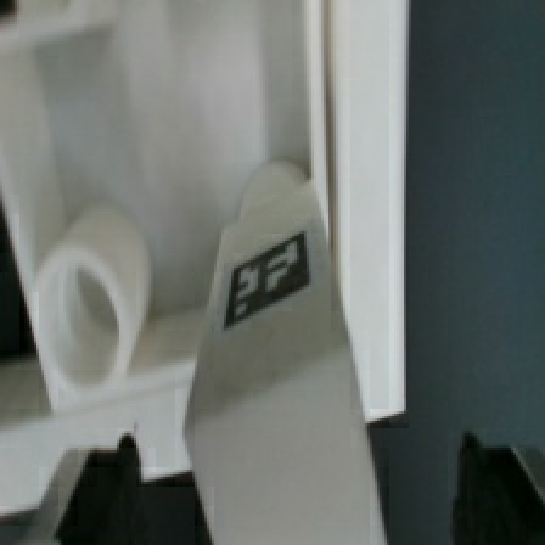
closest between the spot at pixel <166, 278> and the spot at pixel <339, 120>: The spot at pixel <339, 120>.
depth reading for the spot at pixel <361, 232>: 123 millimetres.
the spot at pixel <139, 212> distance to camera: 147 millimetres.
distance camera to the spot at pixel <458, 215>: 152 millimetres.
more distant: the spot at pixel <71, 358> or the spot at pixel <210, 336>: The spot at pixel <71, 358>.
